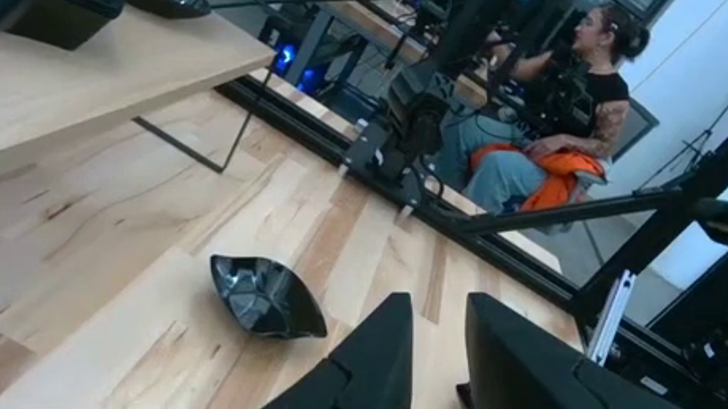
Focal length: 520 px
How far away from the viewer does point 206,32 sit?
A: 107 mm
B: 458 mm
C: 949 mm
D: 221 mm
B
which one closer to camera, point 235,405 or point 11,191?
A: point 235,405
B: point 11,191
A
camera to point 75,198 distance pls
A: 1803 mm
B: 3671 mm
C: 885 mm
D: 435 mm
D
